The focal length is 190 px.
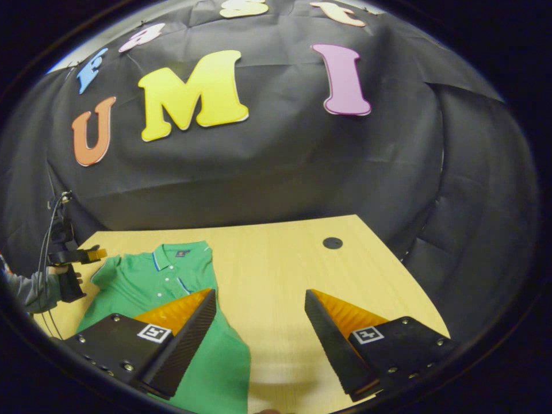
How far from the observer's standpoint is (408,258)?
2.125 feet

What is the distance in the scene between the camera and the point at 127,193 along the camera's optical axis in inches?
19.91

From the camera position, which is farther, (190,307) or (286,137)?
(286,137)

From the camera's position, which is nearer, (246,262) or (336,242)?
(246,262)

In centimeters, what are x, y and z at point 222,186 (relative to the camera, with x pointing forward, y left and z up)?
(53.0, 15.9, 7.2)

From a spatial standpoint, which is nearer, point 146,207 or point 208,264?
point 208,264

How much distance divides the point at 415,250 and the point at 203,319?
85.0 centimetres

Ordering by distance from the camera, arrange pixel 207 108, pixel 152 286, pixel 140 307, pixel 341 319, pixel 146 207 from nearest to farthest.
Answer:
pixel 341 319, pixel 140 307, pixel 152 286, pixel 207 108, pixel 146 207

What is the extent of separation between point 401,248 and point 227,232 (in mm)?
711

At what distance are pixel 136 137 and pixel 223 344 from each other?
674 mm

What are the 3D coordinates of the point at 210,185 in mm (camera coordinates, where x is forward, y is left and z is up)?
(526, 195, 74)

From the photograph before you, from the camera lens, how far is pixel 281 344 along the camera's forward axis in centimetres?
21.4

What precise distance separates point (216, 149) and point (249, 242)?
0.31 meters

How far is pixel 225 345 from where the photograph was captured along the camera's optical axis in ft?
0.69

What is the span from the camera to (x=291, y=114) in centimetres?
45.3

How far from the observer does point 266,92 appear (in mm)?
427

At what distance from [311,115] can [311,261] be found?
1.430ft

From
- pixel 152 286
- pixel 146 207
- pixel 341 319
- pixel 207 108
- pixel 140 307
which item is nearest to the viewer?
pixel 341 319

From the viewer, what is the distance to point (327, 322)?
0.09 metres

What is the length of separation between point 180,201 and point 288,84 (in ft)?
1.74

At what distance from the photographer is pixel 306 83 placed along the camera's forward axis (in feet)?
1.36

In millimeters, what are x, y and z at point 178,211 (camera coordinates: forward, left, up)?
(558, 325, -15)

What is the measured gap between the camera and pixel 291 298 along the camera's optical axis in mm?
309
